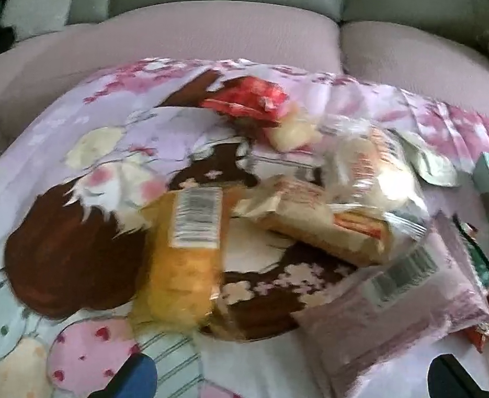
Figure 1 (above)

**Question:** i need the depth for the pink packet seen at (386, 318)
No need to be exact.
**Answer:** 13 centimeters.

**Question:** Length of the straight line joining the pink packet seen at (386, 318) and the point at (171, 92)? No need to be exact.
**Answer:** 34 centimeters.

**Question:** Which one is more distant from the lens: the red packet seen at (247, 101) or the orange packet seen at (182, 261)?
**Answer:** The red packet.

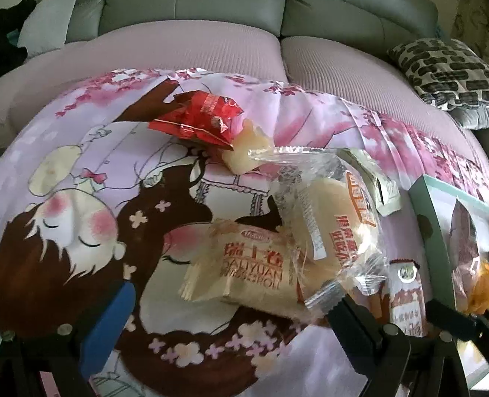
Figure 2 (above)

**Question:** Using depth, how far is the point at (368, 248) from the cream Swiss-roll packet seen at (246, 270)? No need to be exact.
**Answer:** 6 centimeters.

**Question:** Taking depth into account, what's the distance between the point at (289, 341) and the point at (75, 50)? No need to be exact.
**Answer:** 88 centimeters.

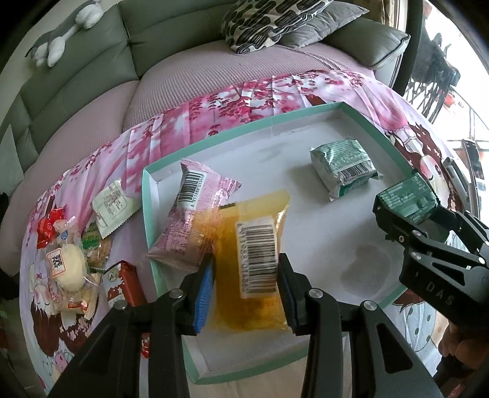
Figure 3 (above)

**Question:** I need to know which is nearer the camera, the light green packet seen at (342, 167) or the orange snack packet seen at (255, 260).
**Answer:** The orange snack packet.

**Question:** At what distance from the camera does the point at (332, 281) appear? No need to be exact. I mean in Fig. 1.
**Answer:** 20 centimeters.

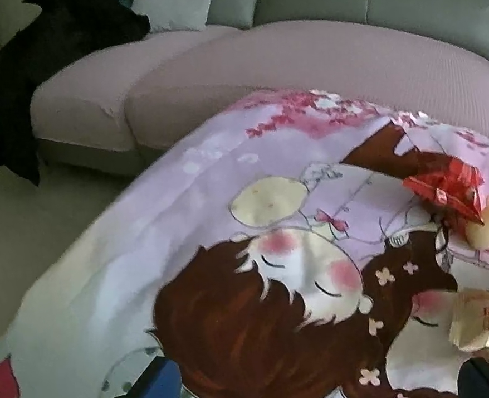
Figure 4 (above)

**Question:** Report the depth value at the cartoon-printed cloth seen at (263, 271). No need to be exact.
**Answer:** 24 centimeters.

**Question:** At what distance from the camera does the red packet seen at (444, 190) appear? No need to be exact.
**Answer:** 23 centimeters.

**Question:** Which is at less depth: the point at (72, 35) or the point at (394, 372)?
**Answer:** The point at (394, 372).

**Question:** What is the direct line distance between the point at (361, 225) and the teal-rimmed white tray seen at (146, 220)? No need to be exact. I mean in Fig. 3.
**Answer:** 22 centimeters.

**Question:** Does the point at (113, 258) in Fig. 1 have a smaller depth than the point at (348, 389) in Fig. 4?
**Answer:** No.

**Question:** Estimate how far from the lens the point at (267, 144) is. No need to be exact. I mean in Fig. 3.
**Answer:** 22 centimeters.

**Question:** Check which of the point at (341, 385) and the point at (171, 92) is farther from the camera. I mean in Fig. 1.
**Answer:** The point at (171, 92).

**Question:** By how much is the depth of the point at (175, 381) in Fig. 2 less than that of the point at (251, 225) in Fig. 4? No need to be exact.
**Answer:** 18 centimeters.

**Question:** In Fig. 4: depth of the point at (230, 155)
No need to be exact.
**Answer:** 36 centimeters.

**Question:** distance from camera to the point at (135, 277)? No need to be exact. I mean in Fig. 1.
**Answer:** 20 centimeters.

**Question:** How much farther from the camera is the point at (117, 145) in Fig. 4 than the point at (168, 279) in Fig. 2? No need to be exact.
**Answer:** 69 centimeters.

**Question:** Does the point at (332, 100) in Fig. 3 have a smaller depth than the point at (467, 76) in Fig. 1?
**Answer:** Yes.

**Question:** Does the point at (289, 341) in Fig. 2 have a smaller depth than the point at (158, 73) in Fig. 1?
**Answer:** Yes.

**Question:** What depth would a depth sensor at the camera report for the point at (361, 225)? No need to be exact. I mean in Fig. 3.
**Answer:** 16 centimeters.

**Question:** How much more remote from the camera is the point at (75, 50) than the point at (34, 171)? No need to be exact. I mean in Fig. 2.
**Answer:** 30 centimeters.

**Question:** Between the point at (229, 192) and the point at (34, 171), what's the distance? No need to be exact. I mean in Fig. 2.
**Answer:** 21 centimeters.

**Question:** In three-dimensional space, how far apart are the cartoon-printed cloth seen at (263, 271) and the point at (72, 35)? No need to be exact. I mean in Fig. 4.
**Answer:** 122 centimeters.

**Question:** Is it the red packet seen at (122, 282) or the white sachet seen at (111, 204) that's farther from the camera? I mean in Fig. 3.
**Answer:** The white sachet.

